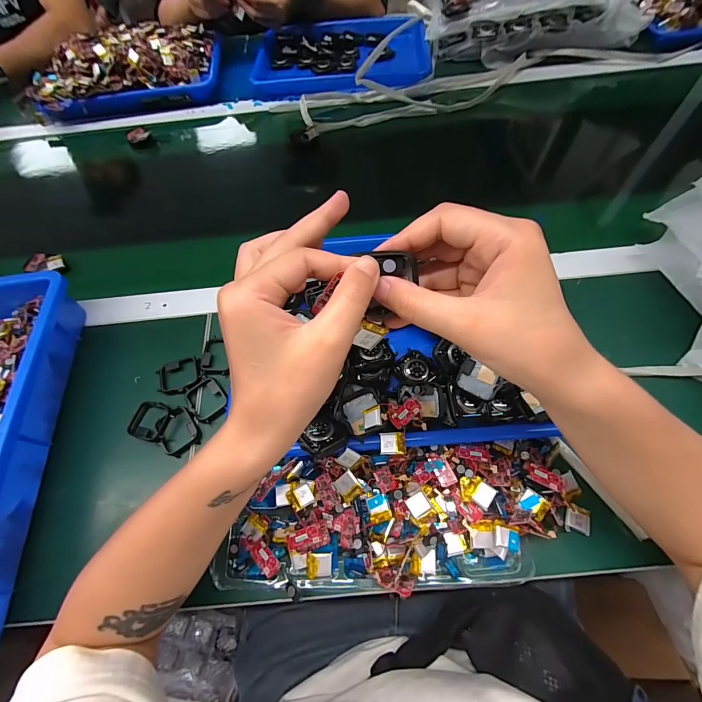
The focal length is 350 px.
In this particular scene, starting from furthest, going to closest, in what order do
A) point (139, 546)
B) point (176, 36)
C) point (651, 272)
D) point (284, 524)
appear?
point (176, 36)
point (651, 272)
point (284, 524)
point (139, 546)

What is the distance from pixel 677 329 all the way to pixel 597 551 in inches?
9.60

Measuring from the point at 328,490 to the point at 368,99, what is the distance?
0.651m

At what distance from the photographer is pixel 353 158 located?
1075 mm

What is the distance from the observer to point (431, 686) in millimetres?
285

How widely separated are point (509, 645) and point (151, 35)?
3.580ft

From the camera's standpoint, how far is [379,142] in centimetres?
105.4

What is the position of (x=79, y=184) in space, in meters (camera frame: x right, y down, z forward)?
(-0.939, -0.577, 1.198)

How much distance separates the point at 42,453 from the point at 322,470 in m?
0.283

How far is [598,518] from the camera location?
29.8 centimetres

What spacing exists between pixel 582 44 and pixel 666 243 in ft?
1.536

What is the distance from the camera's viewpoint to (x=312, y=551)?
0.958ft

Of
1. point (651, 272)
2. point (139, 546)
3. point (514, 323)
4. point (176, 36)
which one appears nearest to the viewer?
point (514, 323)

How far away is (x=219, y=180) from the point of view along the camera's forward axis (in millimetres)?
1146

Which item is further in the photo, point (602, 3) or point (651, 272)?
point (602, 3)

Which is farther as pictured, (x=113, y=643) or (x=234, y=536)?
(x=234, y=536)

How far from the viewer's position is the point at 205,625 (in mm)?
704

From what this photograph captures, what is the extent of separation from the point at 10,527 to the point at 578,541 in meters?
0.495

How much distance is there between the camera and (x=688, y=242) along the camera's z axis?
357mm

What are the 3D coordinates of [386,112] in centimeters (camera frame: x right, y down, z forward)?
(6.0, -40.5, 58.8)

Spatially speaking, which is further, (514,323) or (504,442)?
(504,442)

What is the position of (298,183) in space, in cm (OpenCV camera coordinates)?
(-16.7, -53.1, 109.6)

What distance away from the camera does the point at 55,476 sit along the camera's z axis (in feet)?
1.149
